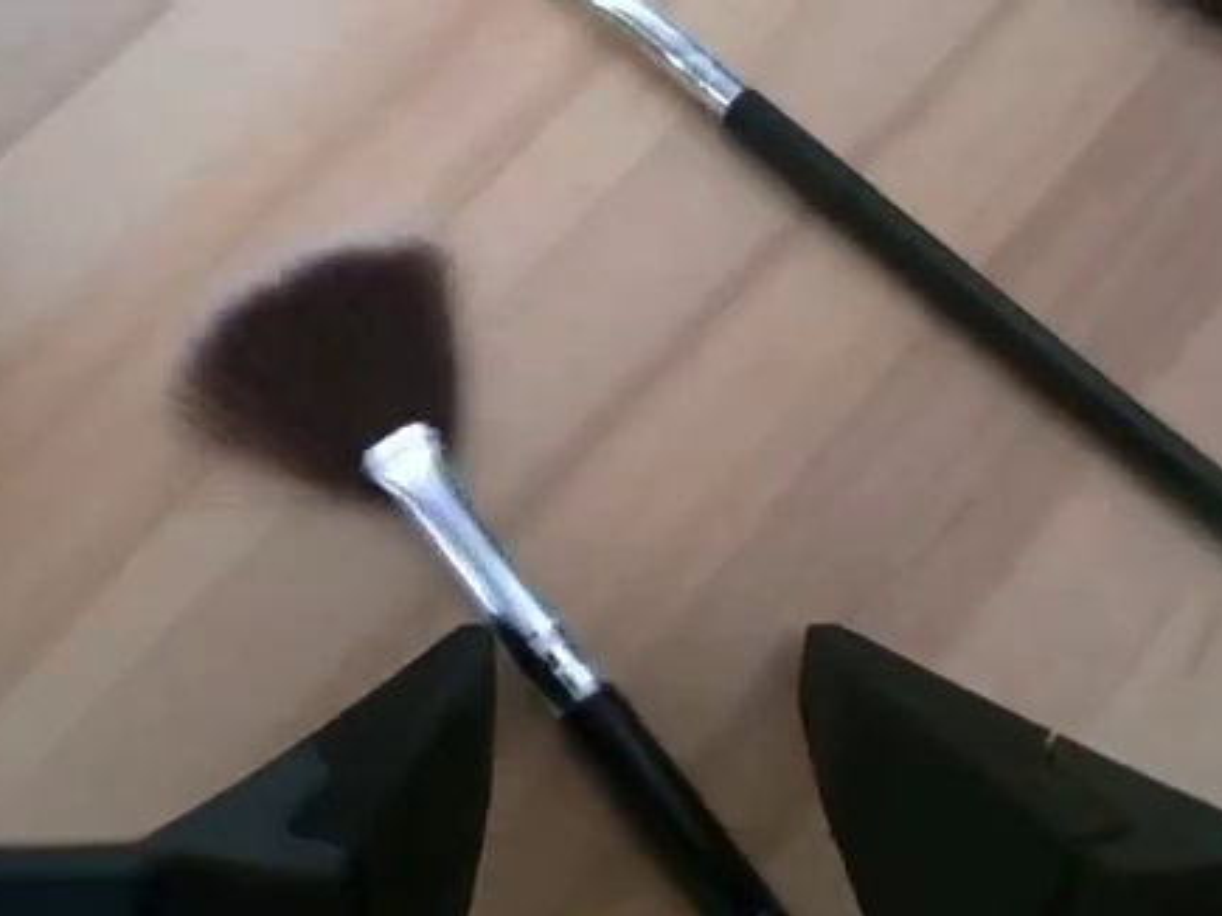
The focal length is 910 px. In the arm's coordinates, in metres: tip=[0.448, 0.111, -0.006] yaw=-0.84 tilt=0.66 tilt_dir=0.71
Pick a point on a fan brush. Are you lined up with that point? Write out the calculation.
Fan brush: at (403, 448)
Where the gripper would land if lowered straight down: (656, 672)
Error right in the picture ~ -0.031 m
Error up in the picture ~ 0.025 m
Picture right, in the arm's axes = (cos(yaw), sin(yaw)) = (cos(-0.84), sin(-0.84)) = (0.667, -0.745)
Picture up, in the arm's axes = (-sin(yaw), cos(yaw)) = (0.745, 0.667)
Move = error right * picture right + error up * picture up = -0.031 * (0.667, -0.745) + 0.025 * (0.745, 0.667) = (-0.002, 0.040) m
Goal = tip + move = (0.448, 0.111) + (-0.002, 0.040) = (0.446, 0.151) m
Length of the move = sqrt((-0.002)**2 + 0.040**2) = 0.040 m
Lined up (within 0.02 m)? 0.040 >= 0.02, so no
